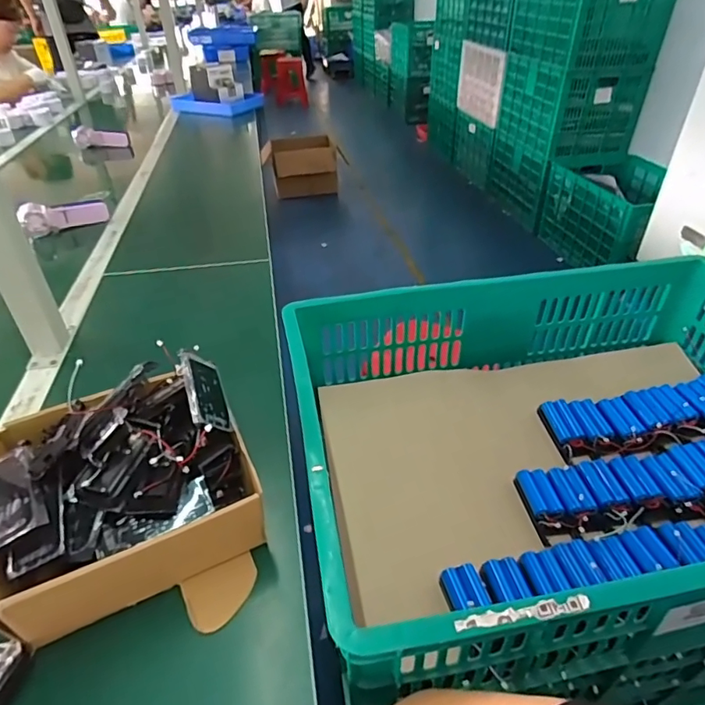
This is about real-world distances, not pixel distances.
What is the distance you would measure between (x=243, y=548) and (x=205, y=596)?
48 millimetres

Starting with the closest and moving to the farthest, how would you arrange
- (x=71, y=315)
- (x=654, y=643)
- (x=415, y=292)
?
(x=654, y=643), (x=415, y=292), (x=71, y=315)

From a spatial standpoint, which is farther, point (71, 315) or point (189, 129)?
point (189, 129)

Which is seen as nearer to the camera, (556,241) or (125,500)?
(125,500)

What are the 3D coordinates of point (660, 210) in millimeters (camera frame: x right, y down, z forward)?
(1196, -554, 1920)

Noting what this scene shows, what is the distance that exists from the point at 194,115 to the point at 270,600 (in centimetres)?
210.0

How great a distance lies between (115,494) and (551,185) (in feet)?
8.677

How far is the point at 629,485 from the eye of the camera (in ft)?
1.972

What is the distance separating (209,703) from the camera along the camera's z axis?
1.207ft

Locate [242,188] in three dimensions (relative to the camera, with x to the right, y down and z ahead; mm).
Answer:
(-542, -806, 2424)

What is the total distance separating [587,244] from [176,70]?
82.60 inches

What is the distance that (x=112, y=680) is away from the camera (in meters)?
0.373

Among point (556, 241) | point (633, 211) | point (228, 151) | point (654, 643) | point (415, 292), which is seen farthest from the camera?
point (556, 241)

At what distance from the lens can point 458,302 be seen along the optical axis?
2.366 ft

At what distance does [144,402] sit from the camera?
51.4 centimetres

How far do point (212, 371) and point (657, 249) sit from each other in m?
1.931

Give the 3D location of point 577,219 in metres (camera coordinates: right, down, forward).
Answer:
(1.065, -0.629, 2.336)

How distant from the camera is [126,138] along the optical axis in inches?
63.80

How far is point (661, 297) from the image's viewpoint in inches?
31.01

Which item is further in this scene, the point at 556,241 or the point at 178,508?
the point at 556,241

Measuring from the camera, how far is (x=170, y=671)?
37.9cm

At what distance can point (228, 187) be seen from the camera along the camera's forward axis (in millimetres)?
2415

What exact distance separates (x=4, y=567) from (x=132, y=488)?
99 millimetres
